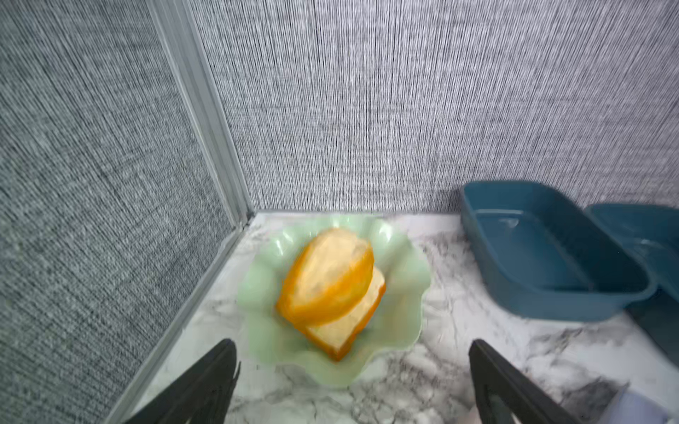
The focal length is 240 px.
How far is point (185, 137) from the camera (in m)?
0.378
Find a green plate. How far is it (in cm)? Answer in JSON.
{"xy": [279, 345], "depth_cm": 22.9}
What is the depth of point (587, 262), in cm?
32.6
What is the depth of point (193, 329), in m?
0.300
